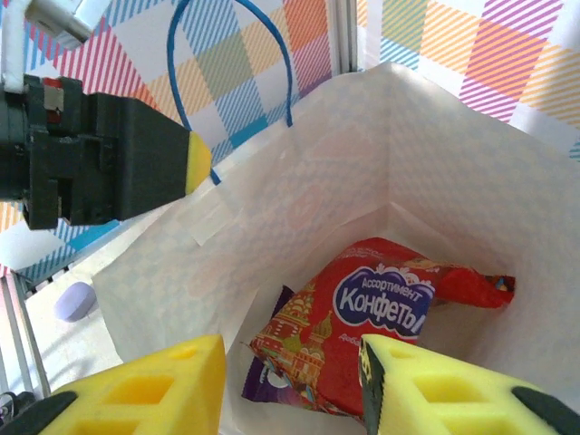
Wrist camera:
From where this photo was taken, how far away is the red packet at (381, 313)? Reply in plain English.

32.8 centimeters.

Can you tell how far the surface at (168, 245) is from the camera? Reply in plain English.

Maybe 26.6 centimeters.

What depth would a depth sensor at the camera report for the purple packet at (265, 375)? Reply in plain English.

The depth is 41.0 centimeters.

